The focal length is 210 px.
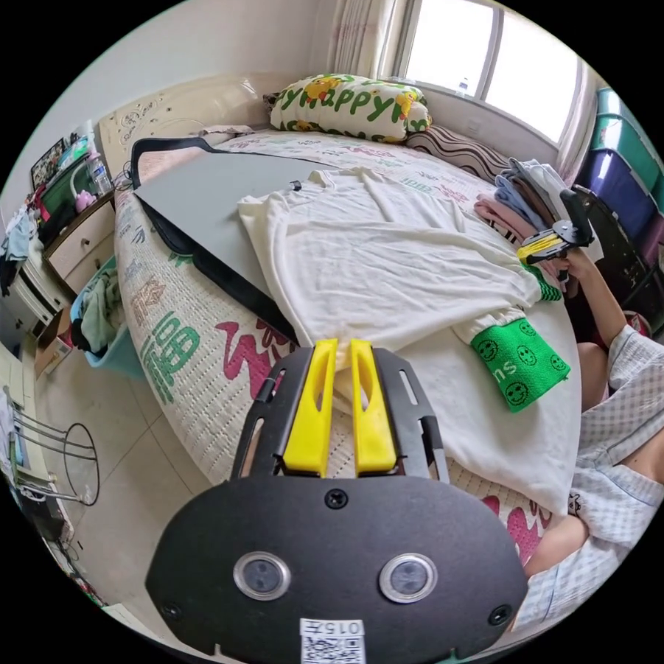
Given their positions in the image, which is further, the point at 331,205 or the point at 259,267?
the point at 331,205

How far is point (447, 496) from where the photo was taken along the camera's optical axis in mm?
41

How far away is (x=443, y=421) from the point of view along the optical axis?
16.5 centimetres

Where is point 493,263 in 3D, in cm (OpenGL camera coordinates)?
(27.8, 12.1, -28.0)

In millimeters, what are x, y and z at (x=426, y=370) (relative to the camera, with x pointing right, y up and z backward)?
(94, -38, -191)

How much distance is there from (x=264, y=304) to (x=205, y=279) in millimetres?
120

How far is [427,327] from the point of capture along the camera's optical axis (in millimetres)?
197

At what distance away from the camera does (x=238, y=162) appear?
1.867ft

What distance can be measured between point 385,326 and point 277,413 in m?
0.157

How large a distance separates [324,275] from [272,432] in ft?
0.665

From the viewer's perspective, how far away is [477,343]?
19.2cm

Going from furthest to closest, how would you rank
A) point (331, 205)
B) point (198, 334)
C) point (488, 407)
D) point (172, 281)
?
point (331, 205), point (172, 281), point (198, 334), point (488, 407)

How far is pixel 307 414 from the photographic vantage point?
0.252 feet

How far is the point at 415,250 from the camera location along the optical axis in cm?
28.3

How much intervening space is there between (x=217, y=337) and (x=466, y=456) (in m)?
0.282

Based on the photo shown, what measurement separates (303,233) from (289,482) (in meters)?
0.308

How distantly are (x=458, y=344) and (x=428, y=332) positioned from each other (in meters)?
0.045

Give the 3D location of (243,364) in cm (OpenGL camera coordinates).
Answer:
(-9.0, -3.3, -19.9)

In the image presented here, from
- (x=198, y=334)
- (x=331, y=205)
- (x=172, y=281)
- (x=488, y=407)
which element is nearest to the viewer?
(x=488, y=407)

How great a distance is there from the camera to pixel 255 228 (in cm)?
28.4

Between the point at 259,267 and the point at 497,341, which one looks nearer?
the point at 497,341

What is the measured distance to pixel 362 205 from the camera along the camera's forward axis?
356 millimetres

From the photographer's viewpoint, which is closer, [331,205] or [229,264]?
[229,264]
